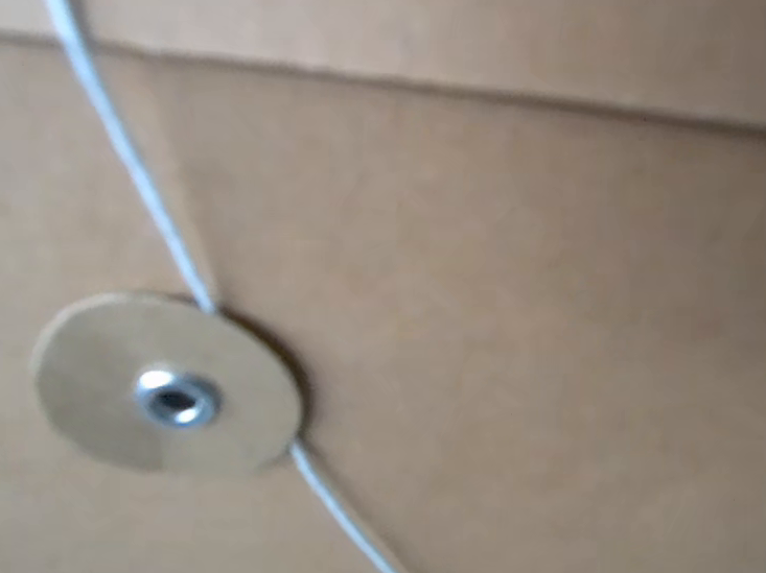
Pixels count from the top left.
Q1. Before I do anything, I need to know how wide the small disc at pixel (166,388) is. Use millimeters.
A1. about 29 mm

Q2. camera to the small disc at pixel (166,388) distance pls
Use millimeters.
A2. about 72 mm

